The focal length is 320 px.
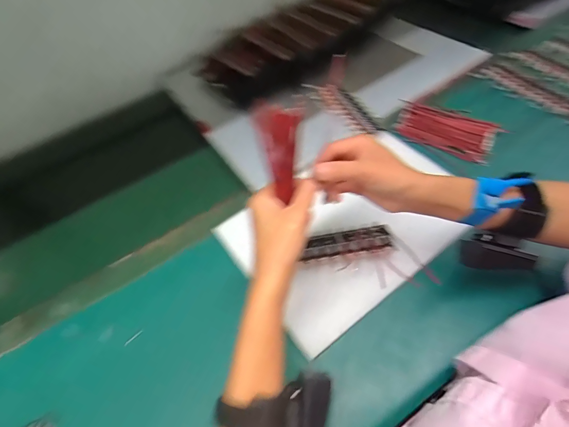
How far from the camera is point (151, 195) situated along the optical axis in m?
0.65

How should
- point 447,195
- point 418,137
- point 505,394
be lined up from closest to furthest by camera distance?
1. point 505,394
2. point 447,195
3. point 418,137

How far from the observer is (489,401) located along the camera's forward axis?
0.23 meters

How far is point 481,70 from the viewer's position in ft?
1.93

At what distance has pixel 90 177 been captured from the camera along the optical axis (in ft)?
2.03

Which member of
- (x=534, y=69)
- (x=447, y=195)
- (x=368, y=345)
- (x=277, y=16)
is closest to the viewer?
(x=447, y=195)

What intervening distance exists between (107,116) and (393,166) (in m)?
0.55

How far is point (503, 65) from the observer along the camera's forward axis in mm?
584

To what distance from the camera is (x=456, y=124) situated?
20.43 inches

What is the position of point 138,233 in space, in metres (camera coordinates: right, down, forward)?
(-0.303, 0.041, 0.659)

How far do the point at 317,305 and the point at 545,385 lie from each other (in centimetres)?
20.4

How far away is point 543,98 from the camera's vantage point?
0.54 m

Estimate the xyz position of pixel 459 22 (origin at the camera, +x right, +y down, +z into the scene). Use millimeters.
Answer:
(401, -436, 726)

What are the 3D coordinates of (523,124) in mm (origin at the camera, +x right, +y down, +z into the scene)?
(380, -141, 505)

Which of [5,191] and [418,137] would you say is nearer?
[418,137]

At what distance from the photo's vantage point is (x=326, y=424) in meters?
0.32

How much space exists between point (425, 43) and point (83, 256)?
31.66 inches

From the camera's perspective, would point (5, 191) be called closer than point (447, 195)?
No

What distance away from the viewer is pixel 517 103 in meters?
0.53

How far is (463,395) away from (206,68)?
686mm

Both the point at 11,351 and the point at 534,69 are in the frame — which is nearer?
the point at 11,351

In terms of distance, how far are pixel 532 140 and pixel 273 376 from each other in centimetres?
51.1

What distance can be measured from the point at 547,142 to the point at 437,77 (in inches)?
11.17
